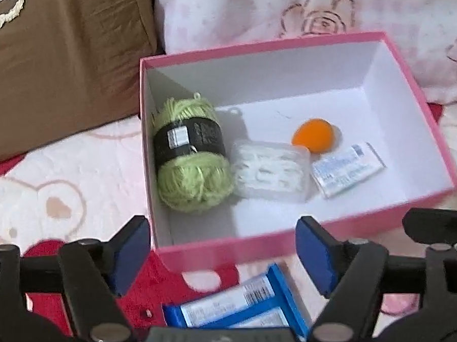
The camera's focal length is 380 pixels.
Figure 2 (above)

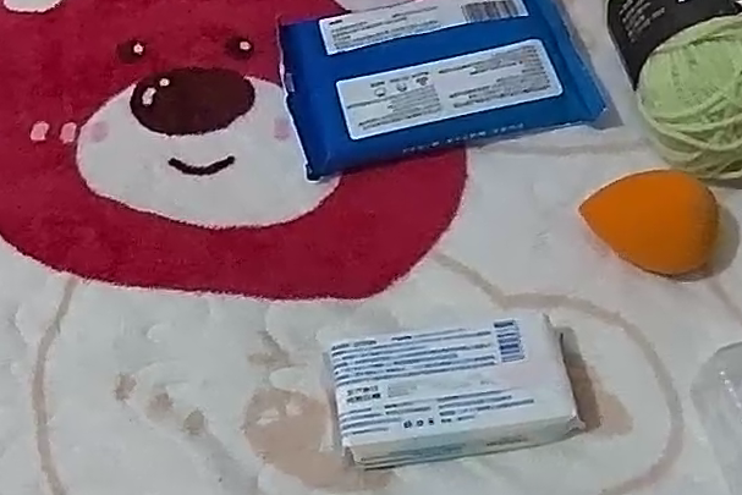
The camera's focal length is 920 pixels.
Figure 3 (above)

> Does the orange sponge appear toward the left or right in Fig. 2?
Right
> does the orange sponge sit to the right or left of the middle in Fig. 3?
Right
